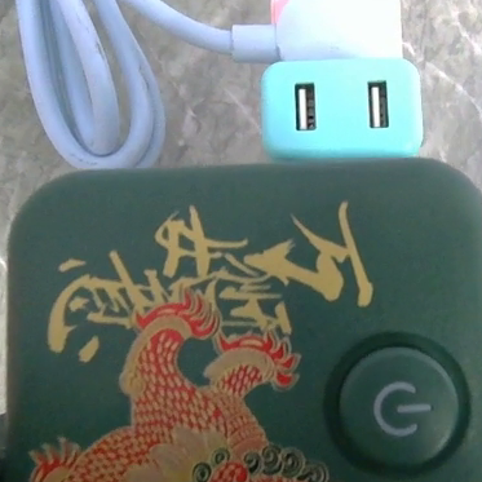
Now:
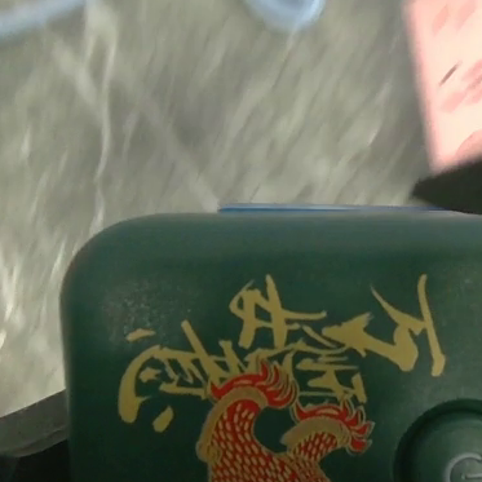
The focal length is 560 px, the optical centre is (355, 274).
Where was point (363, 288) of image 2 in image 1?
moved
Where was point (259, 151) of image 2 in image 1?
hidden
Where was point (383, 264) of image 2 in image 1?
moved
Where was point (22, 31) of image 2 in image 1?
out of view
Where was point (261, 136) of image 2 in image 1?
hidden
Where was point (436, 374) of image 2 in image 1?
moved
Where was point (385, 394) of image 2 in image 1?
moved
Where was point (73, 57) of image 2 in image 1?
out of view
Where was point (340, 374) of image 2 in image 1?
moved
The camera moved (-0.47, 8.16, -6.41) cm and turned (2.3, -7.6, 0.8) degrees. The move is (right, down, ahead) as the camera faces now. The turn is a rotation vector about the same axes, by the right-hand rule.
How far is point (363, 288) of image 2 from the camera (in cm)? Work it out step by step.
In image 1: it moved, so can't triangulate
Depth ≈ 6.4 cm
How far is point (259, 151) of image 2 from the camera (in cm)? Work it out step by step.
In image 1: hidden, so can't triangulate
Depth ≈ 31.5 cm
